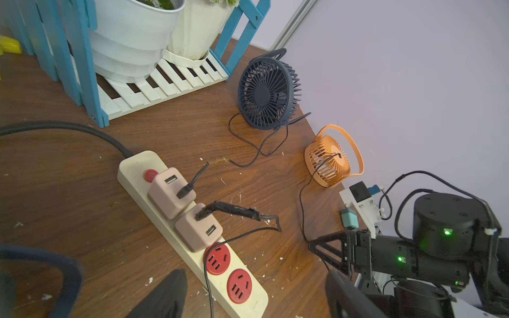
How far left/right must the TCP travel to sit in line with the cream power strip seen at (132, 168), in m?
left by 0.146 meters
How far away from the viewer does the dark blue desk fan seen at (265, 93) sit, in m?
0.372 meters
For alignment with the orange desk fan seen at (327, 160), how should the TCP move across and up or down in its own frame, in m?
right by 0.191 meters; down by 0.099 meters
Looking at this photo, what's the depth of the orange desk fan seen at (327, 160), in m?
0.468 meters
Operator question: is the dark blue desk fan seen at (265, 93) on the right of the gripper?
yes
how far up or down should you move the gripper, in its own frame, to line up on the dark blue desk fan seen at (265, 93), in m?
up by 0.055 meters
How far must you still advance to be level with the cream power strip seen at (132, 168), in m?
0.130 meters
